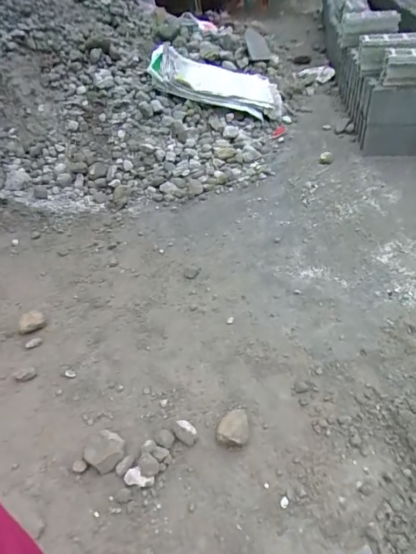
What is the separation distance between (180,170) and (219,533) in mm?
2142

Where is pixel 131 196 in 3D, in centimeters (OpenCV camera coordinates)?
(-48.1, -51.2, 259.6)

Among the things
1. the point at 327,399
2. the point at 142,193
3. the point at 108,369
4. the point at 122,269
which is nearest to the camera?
the point at 327,399

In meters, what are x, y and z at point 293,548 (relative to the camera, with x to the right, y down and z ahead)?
(0.222, 0.711, 1.071)

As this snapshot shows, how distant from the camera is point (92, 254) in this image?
217.3cm

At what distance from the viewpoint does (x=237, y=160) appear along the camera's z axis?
2.85 metres

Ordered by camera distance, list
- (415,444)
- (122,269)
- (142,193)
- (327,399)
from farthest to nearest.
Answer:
(142,193) > (122,269) > (327,399) > (415,444)

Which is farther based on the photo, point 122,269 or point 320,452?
point 122,269

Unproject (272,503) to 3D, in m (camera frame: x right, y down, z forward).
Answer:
(0.180, 0.632, 1.142)

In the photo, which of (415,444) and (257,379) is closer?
(415,444)

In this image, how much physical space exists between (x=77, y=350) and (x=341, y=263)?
1.25 metres

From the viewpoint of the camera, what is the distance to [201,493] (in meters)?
1.19

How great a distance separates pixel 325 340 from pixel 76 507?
1015 millimetres

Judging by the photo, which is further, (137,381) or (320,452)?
(137,381)

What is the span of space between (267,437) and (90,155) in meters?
2.16

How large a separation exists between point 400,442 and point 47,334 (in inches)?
54.17

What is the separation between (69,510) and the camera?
1169 mm

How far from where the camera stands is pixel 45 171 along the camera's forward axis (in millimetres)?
2624

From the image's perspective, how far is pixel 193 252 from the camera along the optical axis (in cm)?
210.9

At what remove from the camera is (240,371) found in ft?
4.91

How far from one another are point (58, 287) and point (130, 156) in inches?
45.24

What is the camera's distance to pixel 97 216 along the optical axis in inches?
94.25

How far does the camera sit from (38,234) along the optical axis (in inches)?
91.89
